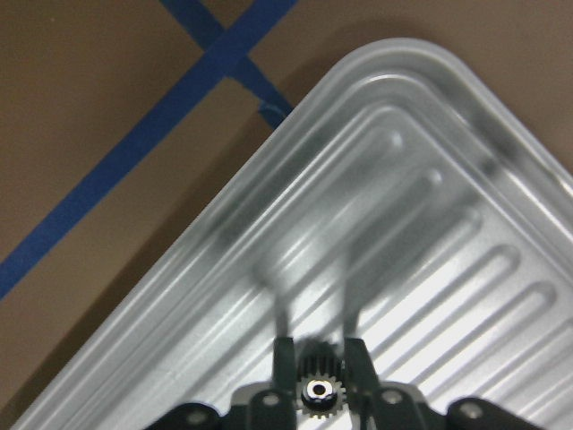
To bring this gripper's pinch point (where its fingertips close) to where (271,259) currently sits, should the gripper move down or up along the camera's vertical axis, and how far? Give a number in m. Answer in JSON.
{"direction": "up", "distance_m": 0.043}

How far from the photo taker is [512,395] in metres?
0.161

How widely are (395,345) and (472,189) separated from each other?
2.57 inches

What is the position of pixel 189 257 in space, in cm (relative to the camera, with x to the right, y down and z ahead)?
(-3.8, 1.7, 15.4)

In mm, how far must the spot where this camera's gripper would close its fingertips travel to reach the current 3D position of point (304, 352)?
8

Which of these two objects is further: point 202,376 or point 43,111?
point 202,376

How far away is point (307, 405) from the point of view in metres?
0.152

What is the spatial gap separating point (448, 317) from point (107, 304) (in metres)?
0.132

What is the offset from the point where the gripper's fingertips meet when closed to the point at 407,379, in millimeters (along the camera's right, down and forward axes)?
(35, 6, 3)

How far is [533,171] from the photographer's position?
0.455 feet

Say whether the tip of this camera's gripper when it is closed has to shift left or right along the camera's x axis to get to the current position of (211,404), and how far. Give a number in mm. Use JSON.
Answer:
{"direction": "left", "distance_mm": 44}

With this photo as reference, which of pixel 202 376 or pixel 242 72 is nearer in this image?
pixel 242 72

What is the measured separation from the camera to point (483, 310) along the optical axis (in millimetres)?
153

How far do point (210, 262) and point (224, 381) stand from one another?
5.1cm

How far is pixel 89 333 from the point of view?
168 millimetres

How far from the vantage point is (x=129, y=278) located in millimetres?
161

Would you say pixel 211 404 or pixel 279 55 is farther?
pixel 211 404

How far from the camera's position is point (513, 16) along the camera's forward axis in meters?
0.131

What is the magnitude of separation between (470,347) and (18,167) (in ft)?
0.599

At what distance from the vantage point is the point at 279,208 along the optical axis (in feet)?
0.488

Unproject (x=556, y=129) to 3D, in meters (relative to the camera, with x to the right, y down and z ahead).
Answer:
(0.089, -0.028, 0.138)

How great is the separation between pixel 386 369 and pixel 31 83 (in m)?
0.168

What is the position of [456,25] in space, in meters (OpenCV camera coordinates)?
(0.053, -0.060, 0.132)

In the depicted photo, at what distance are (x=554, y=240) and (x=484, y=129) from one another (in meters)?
0.048

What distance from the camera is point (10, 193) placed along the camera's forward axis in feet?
0.509
